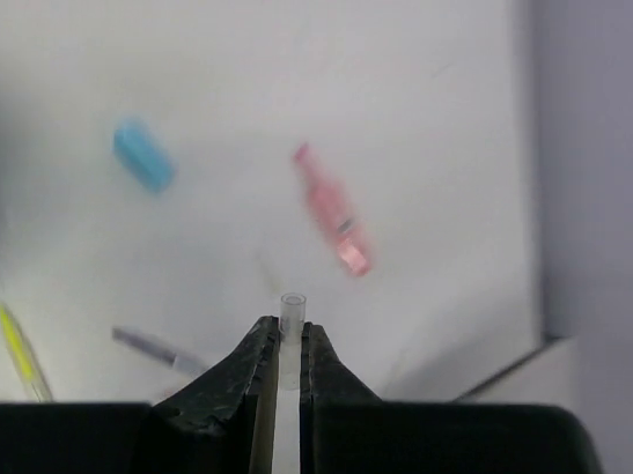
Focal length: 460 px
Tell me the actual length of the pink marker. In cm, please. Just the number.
12.0

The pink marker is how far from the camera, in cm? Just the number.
36.1

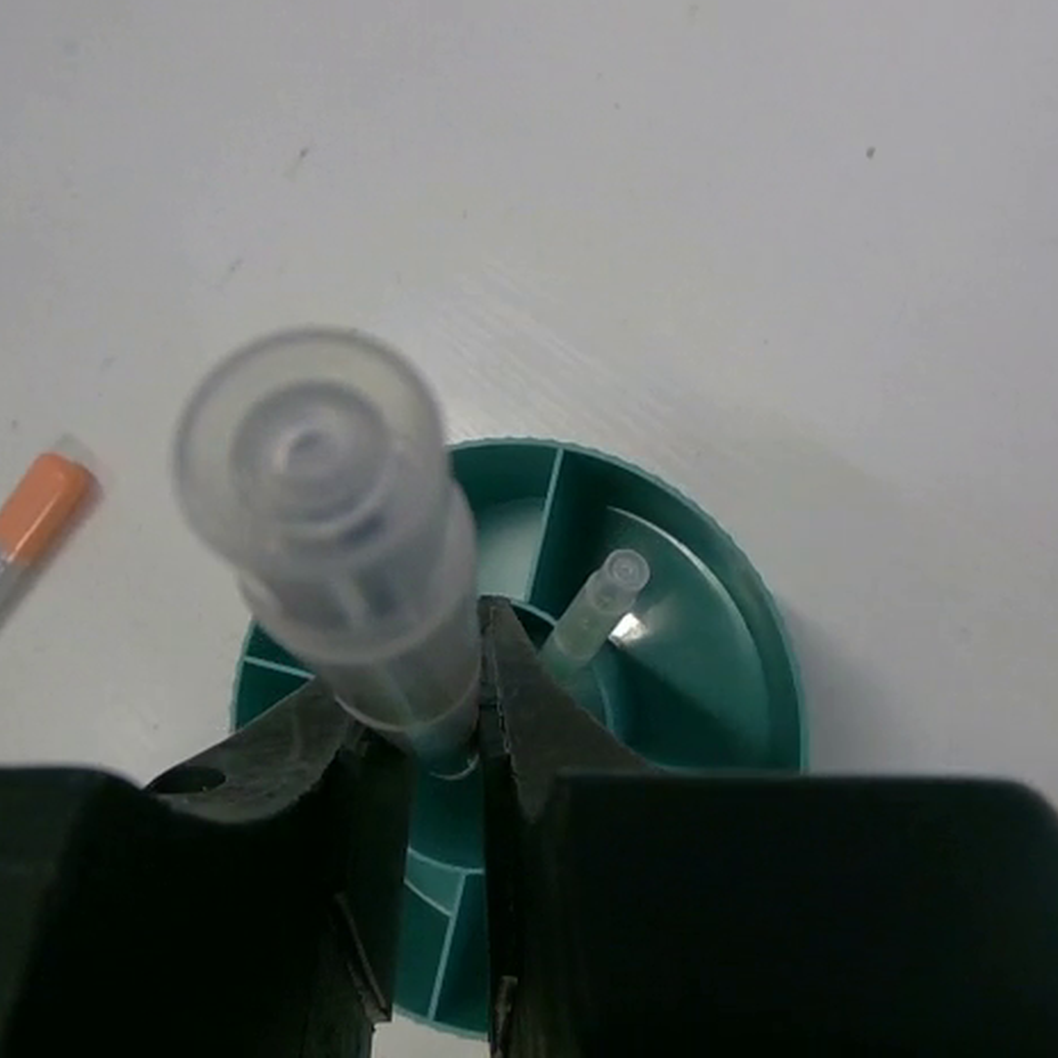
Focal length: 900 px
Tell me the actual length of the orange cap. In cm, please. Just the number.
4.7

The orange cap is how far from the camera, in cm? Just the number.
36.0

